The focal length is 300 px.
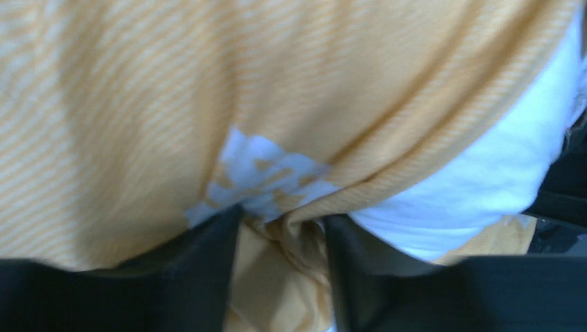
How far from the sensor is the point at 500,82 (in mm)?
92

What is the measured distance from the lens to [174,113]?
8.5 cm

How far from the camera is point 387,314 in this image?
0.200 feet

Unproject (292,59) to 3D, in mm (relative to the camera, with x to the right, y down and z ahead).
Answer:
(-1, -31, 83)

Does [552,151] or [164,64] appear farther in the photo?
[552,151]

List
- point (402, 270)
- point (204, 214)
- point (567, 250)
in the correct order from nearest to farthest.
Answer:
point (402, 270), point (204, 214), point (567, 250)

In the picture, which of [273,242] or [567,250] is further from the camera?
[567,250]

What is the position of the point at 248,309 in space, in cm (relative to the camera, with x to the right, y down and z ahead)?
(-2.0, 5.9, 12.6)

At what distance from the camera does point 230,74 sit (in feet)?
0.274

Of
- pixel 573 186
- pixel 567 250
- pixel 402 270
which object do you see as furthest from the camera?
pixel 567 250

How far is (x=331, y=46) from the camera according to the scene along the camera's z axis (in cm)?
8.3

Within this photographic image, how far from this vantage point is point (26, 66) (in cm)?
7.1

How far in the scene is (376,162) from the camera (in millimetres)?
102

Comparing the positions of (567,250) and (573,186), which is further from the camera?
(567,250)

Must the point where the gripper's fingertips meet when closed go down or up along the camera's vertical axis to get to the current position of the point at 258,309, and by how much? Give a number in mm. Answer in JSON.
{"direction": "down", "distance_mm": 41}

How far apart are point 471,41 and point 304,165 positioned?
64 millimetres

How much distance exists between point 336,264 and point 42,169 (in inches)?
3.89

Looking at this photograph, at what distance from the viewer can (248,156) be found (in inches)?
3.77

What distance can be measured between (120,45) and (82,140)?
1.10 inches

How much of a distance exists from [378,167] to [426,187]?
2.7 centimetres

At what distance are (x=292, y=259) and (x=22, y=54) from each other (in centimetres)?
10.9

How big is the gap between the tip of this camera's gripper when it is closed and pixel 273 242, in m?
0.023

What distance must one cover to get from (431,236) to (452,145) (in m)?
0.053

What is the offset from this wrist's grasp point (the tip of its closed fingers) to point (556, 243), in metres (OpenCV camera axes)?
(0.364, 0.083, 0.257)

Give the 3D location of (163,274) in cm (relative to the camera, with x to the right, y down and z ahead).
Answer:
(-3.1, 2.4, 6.8)

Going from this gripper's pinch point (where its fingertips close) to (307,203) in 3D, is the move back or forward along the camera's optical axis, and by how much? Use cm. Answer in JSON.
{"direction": "back", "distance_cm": 3.5}

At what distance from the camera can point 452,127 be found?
9.7cm
